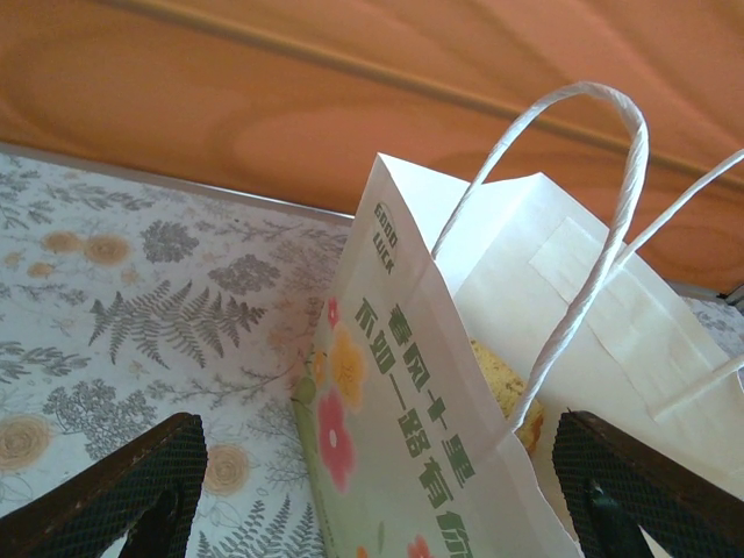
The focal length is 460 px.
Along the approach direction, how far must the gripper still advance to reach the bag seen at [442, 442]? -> 0.071 m along the approach axis.
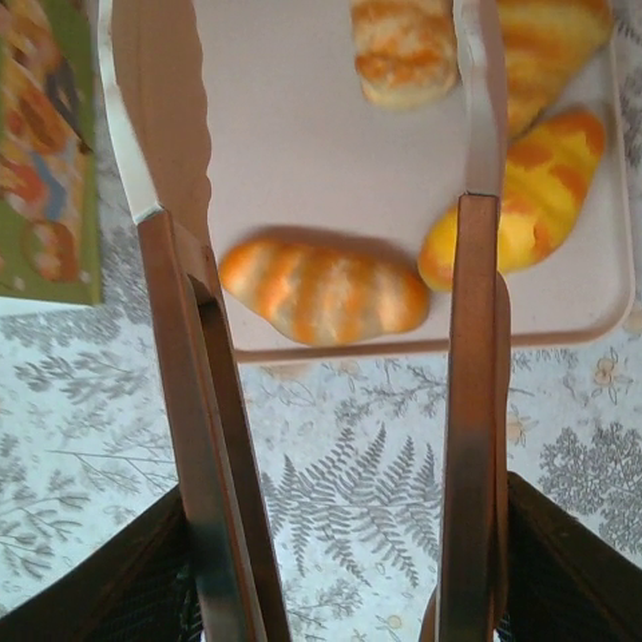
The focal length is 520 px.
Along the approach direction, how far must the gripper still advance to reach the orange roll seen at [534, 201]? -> 0.205 m along the approach axis.
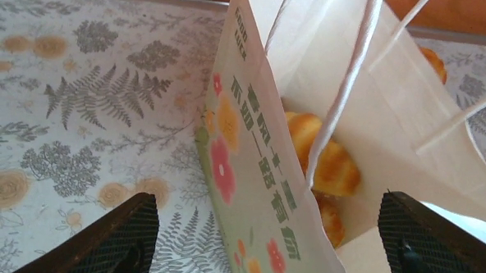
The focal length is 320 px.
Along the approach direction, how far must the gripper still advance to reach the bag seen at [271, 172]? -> 0.094 m along the approach axis.
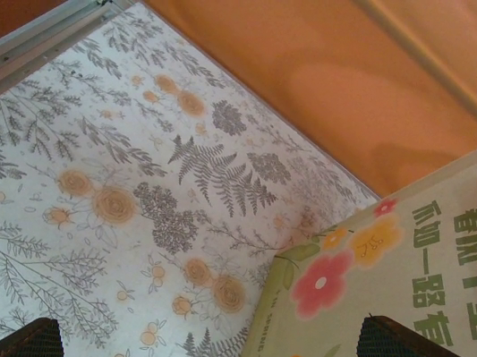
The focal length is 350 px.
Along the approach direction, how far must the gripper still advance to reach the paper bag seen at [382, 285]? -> 0.120 m along the approach axis.
